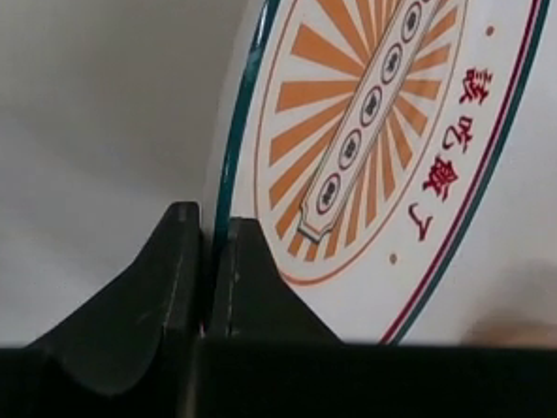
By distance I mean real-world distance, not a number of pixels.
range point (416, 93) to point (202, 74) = 2.8 inches
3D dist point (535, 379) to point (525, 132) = 17.9 inches
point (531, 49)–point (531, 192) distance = 9.8 inches
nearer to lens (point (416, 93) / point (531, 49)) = Point (416, 93)
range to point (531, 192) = 19.6 inches
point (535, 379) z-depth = 1.3 inches
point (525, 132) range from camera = 18.2 inches
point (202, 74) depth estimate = 9.6 inches
